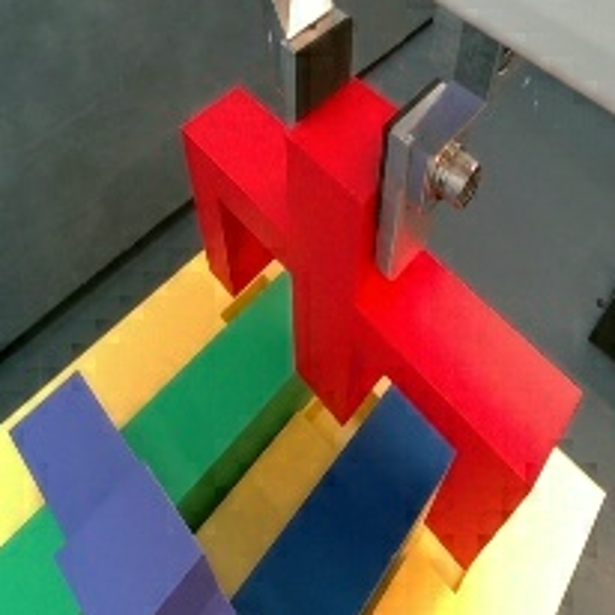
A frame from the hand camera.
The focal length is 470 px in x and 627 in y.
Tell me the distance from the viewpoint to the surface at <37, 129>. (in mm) 313 millimetres
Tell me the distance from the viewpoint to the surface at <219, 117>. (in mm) 190 millimetres
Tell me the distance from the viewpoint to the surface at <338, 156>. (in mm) 131 millimetres
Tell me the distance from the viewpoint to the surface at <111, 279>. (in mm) 344 millimetres
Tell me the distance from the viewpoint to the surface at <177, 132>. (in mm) 364 millimetres
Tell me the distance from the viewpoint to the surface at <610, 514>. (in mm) 270 millimetres
